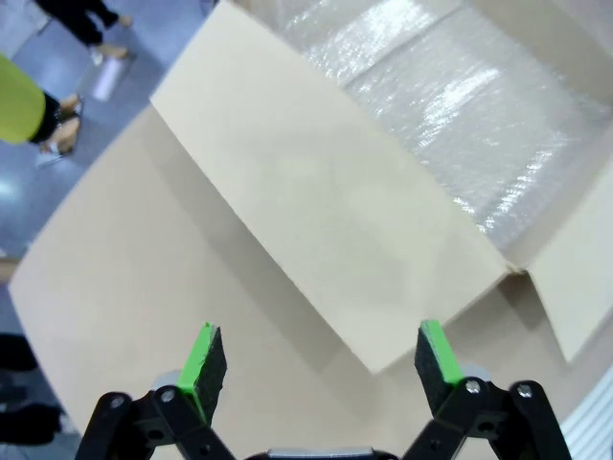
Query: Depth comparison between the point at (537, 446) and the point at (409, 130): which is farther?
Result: The point at (409, 130)
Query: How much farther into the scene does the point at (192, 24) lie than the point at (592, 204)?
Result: 132.7 centimeters
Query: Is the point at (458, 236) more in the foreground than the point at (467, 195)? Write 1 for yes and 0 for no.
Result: 1
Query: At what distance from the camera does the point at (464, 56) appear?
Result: 32.6 centimeters
